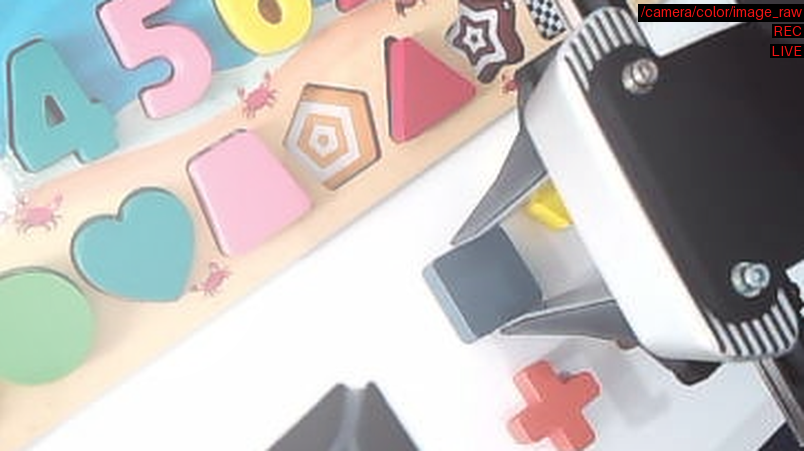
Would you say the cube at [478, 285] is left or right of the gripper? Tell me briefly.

Confirmed: right.

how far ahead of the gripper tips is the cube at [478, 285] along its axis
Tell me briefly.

19.9 cm or so.

